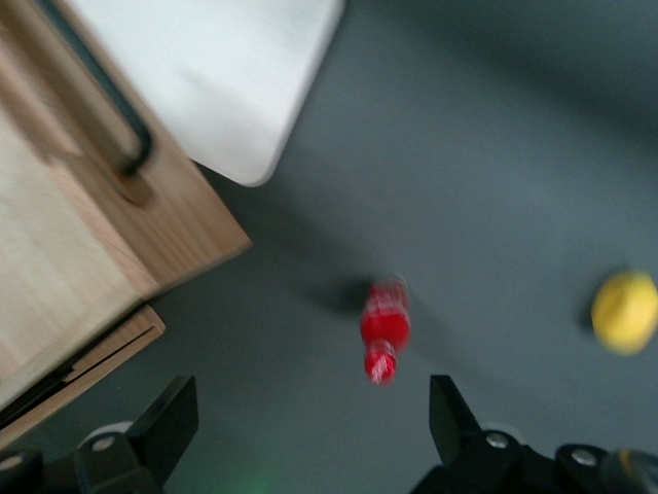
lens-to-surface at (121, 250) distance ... 222 mm.
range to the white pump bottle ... No white pump bottle in this image.
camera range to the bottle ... 385 mm.
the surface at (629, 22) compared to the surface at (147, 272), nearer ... The surface at (147, 272).
